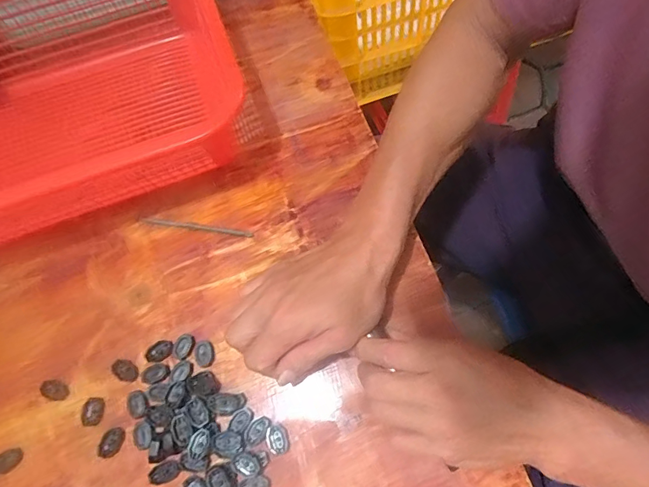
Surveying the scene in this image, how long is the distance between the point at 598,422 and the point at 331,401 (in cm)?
19.2

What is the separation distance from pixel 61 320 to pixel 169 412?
0.14 m

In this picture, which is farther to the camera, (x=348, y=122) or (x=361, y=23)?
(x=361, y=23)

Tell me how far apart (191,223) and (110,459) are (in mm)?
207

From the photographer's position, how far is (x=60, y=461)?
14.04 inches

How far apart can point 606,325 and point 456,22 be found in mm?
345

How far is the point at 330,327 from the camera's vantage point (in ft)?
1.00

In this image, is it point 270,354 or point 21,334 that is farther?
point 21,334

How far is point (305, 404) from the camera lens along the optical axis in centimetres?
34.6

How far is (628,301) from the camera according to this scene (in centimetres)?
42.0

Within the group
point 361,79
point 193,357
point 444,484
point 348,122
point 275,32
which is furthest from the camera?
point 361,79

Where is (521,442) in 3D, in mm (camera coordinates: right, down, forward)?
(132, 133, 272)

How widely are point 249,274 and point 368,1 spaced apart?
0.39 metres

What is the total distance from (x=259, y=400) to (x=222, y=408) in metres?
0.03

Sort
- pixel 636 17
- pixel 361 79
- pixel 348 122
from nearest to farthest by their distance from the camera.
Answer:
pixel 636 17 < pixel 348 122 < pixel 361 79

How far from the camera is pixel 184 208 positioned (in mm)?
427

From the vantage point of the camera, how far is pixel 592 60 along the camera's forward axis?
28.1 cm

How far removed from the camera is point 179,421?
345mm

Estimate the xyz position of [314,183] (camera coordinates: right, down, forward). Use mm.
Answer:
(-9, -59, 421)

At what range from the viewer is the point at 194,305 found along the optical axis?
39.0 centimetres

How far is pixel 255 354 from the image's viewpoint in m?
0.32

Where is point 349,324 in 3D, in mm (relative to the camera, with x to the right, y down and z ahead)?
(19, 59, 309)

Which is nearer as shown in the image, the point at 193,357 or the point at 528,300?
the point at 193,357
